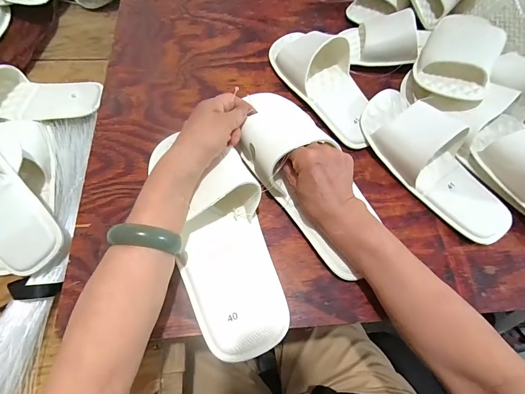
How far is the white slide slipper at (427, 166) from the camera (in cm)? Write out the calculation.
Opposite edges: (374, 95), (509, 230)
Real span across the view: about 24.4 cm
Span in the image = sqrt((509 - 374)^2 + (230 - 95)^2) = 191 px
Focal length: about 300 px
Depth = focal length * real span / span in the image = 300 * 24.4 / 191 = 38.3 cm
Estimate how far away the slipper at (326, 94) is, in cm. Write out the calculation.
Opposite edges: (271, 45), (367, 145)
Real span across the view: about 20.3 cm
Span in the image = sqrt((367 - 271)^2 + (145 - 45)^2) = 139 px
Depth = focal length * real span / span in the image = 300 * 20.3 / 139 = 43.8 cm
